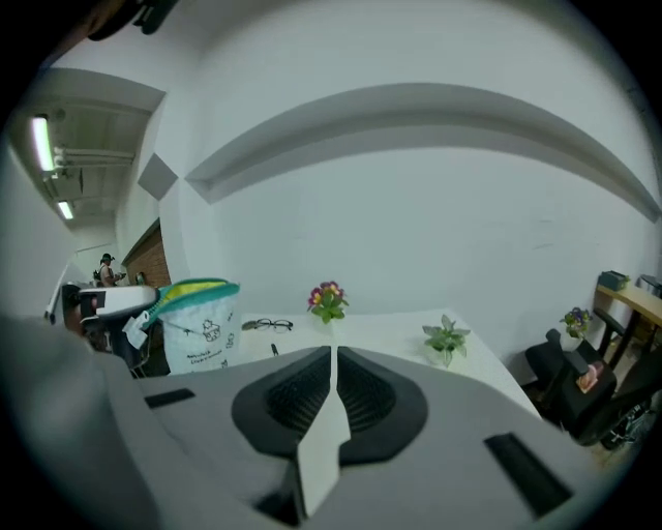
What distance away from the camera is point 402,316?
47.6 cm

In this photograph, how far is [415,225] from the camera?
0.505 metres

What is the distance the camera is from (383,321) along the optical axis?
46.6 cm

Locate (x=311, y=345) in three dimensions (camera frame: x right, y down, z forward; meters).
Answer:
(-0.060, 0.214, 0.399)

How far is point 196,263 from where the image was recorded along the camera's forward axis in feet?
2.280

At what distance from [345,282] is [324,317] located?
10.05 inches

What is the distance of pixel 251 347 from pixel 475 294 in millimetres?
814

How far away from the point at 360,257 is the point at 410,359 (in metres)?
0.384

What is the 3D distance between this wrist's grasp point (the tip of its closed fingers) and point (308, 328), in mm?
406

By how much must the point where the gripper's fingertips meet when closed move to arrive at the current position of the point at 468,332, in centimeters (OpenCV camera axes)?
(27.9, 8.0, 13.8)

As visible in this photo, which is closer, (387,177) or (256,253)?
(387,177)

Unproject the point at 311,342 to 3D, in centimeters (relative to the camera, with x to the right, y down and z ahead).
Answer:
(-6.1, 21.0, 41.1)

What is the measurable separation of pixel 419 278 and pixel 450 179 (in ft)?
1.246

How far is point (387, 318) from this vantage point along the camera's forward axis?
479 mm

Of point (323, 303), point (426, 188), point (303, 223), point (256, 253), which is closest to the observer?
point (323, 303)

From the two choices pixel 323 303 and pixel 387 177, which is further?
pixel 387 177

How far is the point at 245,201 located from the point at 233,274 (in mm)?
422

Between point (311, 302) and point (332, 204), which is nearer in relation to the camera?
point (311, 302)

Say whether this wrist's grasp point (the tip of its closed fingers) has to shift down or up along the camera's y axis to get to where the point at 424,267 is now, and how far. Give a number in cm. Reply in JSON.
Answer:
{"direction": "up", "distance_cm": 5.1}

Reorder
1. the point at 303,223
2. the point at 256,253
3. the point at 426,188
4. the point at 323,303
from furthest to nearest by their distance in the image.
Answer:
the point at 256,253, the point at 303,223, the point at 426,188, the point at 323,303

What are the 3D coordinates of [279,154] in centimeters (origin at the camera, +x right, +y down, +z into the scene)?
(-23.7, -49.3, 57.9)

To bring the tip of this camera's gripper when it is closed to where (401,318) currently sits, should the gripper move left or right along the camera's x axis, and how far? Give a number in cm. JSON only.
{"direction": "right", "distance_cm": 22.6}

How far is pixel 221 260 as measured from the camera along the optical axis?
0.822m

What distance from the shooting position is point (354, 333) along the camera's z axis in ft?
1.401

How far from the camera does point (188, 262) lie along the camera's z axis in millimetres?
657

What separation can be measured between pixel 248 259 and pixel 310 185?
0.483m

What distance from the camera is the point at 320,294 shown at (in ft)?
1.343
